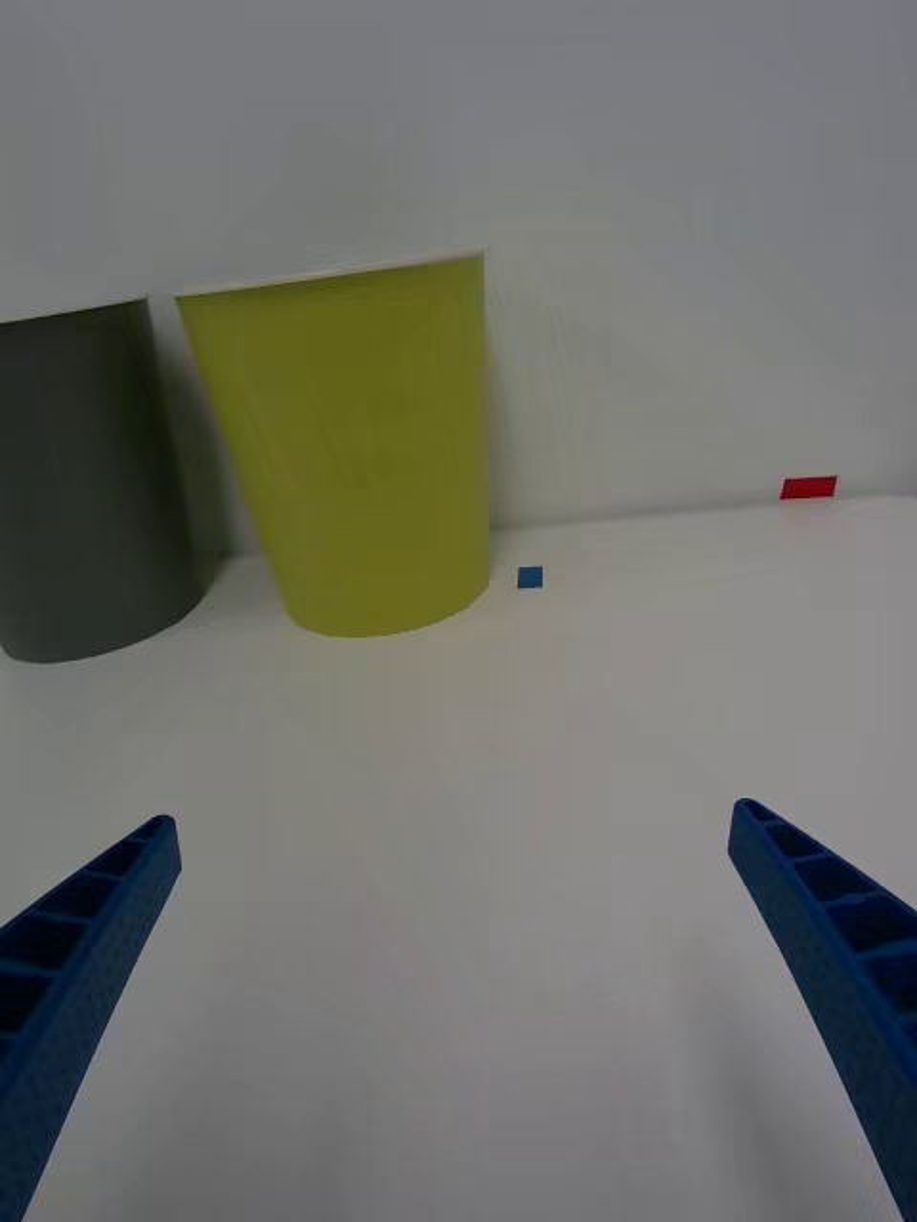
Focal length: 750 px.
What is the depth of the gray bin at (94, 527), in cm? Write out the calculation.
True size ~ 22.8 cm
Edge pixels: (53, 318), (106, 651)
Apparent size = sqrt((106 - 53)**2 + (651 - 318)**2) = 337 px
Distance from the camera = focal length * true size / apparent size = 750 * 22.8 / 337 = 50.7 cm
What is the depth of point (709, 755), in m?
0.36
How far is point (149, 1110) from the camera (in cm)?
23.6
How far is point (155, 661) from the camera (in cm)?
52.0
